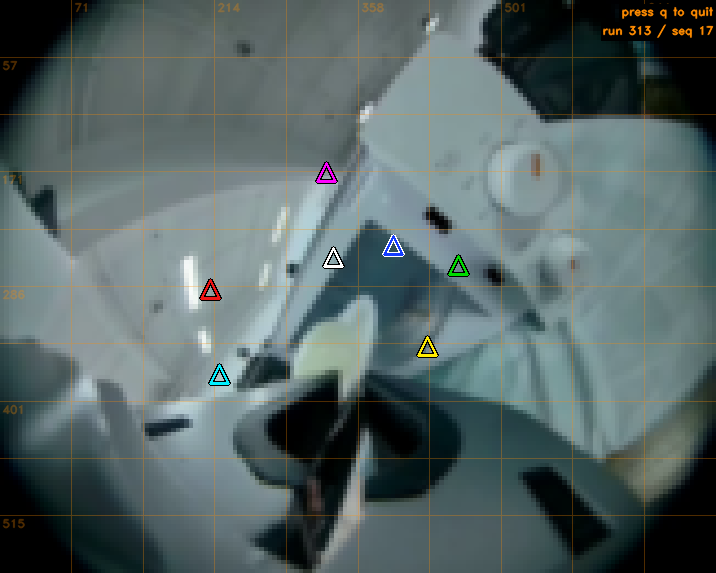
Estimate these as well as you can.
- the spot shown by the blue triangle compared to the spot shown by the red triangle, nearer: the spot shown by the blue triangle
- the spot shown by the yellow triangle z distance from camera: 23 centimeters
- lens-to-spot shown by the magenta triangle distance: 315 centimeters
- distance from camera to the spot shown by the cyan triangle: 345 centimeters
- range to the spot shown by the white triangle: 16 centimeters
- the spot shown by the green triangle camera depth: 13 centimeters
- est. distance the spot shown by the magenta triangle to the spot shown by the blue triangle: 365 centimeters
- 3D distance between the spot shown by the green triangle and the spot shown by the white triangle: 11 centimeters
